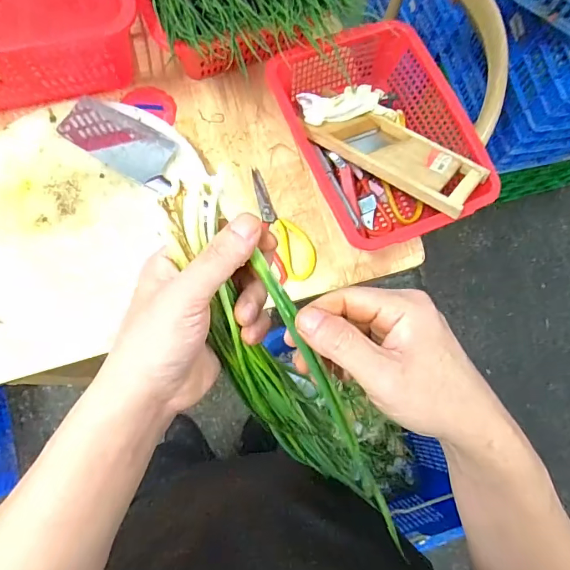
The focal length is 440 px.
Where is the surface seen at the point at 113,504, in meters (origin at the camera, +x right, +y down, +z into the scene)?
(-0.108, 0.139, 0.277)

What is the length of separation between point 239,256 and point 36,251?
1.615ft

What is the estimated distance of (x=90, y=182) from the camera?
0.66 metres

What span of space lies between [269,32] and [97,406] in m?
0.57

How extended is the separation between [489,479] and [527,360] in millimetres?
1388

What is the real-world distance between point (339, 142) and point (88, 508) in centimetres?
58.2

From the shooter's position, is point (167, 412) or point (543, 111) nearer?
point (167, 412)

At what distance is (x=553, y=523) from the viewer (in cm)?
27.0

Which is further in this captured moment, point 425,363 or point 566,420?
point 566,420

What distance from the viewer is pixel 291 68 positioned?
68.6 centimetres

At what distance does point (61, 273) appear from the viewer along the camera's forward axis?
62.6cm

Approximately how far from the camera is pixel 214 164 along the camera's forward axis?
2.350ft

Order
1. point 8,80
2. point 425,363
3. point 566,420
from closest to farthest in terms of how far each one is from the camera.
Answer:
point 425,363
point 8,80
point 566,420

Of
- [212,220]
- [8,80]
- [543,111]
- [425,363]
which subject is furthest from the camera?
[543,111]

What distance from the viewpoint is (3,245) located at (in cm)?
62.4

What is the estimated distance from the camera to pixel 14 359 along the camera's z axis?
621mm

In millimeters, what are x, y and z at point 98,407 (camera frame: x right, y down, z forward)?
(-110, 72, 257)

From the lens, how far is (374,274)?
69.5cm

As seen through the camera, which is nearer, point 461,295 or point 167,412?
point 167,412

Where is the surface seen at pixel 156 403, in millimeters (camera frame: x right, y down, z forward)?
(-79, 73, 269)

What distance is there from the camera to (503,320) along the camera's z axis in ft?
4.87

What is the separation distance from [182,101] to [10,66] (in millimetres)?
247

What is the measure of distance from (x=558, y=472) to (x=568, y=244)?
2.620ft
